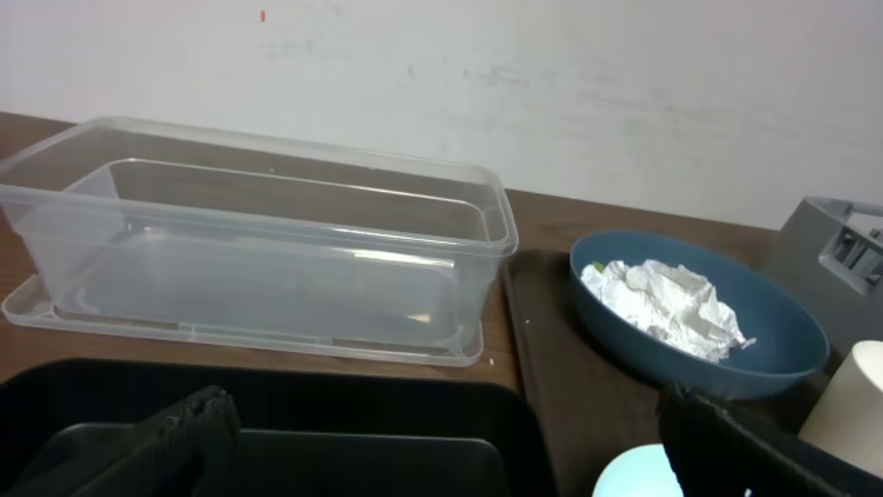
> Which way — right or left — should the gripper move to line up with the bowl at (787, 351)?
Right
> To reach the bowl at (787, 351), does the black tray at (348, 435) need to go left or right, judging by the image?
Right
> In the wrist camera image, does the brown serving tray at (593, 399) need to be moved right or left to be at the bowl at (787, 351)?
Right
